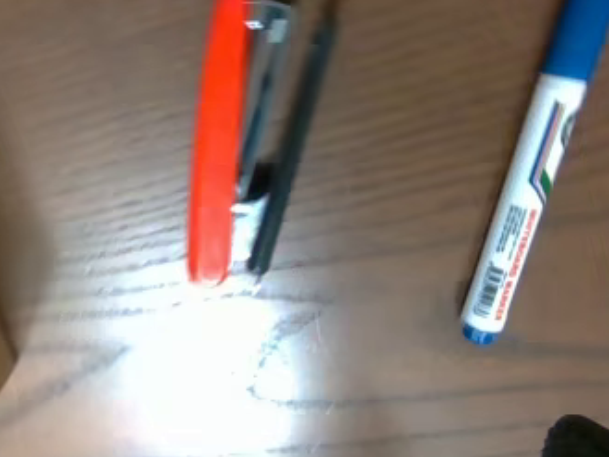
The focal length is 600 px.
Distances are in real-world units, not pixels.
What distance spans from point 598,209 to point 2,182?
0.227 m

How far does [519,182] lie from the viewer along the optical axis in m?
0.221

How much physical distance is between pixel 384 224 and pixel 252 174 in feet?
0.177

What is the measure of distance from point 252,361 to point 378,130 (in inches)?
4.23

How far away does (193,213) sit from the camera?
0.211 m

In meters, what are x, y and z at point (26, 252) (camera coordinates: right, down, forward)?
(-0.112, 0.009, 0.230)

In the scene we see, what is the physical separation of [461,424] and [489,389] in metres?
0.020

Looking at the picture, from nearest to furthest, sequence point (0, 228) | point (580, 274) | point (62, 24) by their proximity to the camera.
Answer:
point (62, 24) → point (0, 228) → point (580, 274)

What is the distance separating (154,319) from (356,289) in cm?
8.4

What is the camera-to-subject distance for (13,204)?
223 millimetres

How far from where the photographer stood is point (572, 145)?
0.231 m

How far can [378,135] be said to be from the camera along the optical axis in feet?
0.738

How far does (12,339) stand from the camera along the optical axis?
242mm

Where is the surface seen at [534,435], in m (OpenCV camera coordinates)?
(0.099, 0.091, 0.273)

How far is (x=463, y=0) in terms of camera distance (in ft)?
0.697

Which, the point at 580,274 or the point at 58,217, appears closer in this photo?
the point at 58,217

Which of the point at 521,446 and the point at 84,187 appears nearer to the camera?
the point at 84,187

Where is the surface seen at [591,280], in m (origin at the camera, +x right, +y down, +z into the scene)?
(0.111, 0.021, 0.250)

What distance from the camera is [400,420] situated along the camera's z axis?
0.875ft

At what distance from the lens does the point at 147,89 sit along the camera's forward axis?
8.41 inches

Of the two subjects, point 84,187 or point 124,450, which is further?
point 124,450

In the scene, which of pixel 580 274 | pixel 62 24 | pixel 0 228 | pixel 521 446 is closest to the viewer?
pixel 62 24

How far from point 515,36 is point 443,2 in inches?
1.08
